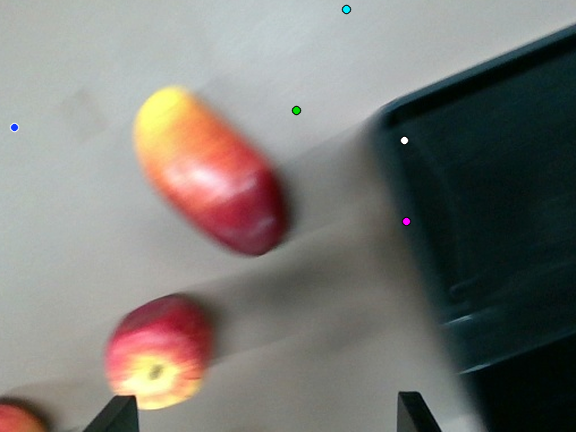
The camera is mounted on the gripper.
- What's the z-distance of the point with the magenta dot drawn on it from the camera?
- The camera's distance to the point with the magenta dot drawn on it comes out to 321 millimetres.
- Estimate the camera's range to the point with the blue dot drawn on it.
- The point with the blue dot drawn on it appears at a camera distance of 306 millimetres.
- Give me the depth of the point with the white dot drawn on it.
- Judging by eye, the point with the white dot drawn on it is 308 millimetres from the camera.
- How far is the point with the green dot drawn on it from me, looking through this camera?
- Measured from the camera, the point with the green dot drawn on it is 304 millimetres away.
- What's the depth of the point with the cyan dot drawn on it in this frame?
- Along the camera's viewing axis, the point with the cyan dot drawn on it is 290 millimetres out.
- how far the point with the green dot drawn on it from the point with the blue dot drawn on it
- Measured in 3D, the distance from the point with the green dot drawn on it to the point with the blue dot drawn on it is 193 millimetres.
